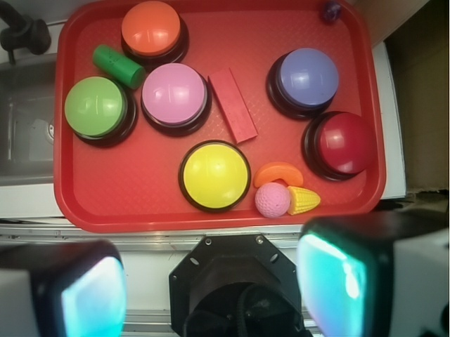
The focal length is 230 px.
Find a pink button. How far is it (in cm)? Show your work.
Location: (175, 95)
Edges: (141, 95), (207, 95)
Apparent span = 207 - 141 = 66 px
True span ≈ 7.3 cm
Depth = focal length * true span / apparent span = 230 * 7.3 / 66 = 25.4 cm
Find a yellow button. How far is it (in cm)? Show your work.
Location: (214, 173)
Edges: (179, 176), (249, 176)
Apparent span = 249 - 179 = 70 px
True span ≈ 7.9 cm
Depth = focal length * true span / apparent span = 230 * 7.9 / 70 = 26.0 cm
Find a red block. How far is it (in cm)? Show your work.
Location: (234, 105)
Edges: (218, 72), (247, 140)
Apparent span = sqrt((247 - 218)^2 + (140 - 72)^2) = 74 px
True span ≈ 9.0 cm
Depth = focal length * true span / apparent span = 230 * 9.0 / 74 = 28.0 cm
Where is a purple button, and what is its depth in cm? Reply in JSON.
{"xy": [306, 78], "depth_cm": 26.1}
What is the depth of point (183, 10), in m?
0.297
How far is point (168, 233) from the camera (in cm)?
28.2
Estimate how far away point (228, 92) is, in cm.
27.6
